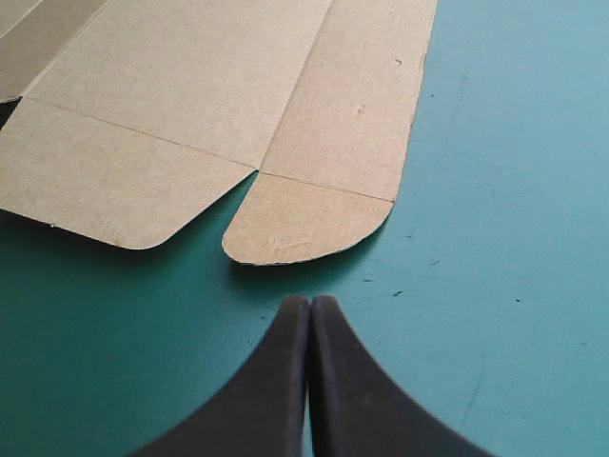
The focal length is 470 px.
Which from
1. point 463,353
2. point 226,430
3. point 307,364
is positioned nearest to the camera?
point 226,430

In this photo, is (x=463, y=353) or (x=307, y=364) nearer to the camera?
(x=307, y=364)

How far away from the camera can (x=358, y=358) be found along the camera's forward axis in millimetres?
88

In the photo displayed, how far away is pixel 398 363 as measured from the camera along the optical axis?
252 millimetres

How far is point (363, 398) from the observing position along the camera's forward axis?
0.075 m

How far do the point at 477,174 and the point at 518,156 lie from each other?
0.117 ft

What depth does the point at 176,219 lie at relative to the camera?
29.1 cm

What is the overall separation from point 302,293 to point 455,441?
0.214m

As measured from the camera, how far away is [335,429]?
0.066m

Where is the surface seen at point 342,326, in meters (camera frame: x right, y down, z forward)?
(0.008, 0.026, 0.101)

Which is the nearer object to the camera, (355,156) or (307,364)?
(307,364)

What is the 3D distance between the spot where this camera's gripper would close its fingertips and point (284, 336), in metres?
0.028

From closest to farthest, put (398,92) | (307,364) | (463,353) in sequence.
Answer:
(307,364) < (463,353) < (398,92)

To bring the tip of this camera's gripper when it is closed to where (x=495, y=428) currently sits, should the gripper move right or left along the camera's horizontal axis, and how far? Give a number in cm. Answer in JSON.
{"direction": "right", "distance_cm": 9.3}

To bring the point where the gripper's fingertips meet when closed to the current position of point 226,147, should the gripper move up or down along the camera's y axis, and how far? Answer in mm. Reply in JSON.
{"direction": "up", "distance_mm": 75}

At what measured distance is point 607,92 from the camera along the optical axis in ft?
1.221

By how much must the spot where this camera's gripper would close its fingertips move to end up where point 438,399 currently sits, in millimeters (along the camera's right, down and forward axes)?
(67, 66, 118)

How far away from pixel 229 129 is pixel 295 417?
0.971 ft

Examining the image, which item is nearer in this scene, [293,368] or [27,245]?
[293,368]

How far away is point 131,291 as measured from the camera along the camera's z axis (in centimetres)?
28.0

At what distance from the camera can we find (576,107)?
36.4 centimetres

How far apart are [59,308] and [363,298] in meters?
0.176

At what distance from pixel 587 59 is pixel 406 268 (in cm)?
26.2

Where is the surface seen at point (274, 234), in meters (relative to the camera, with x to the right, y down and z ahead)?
(-0.018, 0.018, 0.294)

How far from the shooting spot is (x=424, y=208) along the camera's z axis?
310 mm

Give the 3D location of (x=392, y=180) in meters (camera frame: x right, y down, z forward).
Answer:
(0.061, -0.018, 0.322)

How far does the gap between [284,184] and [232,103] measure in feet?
0.292
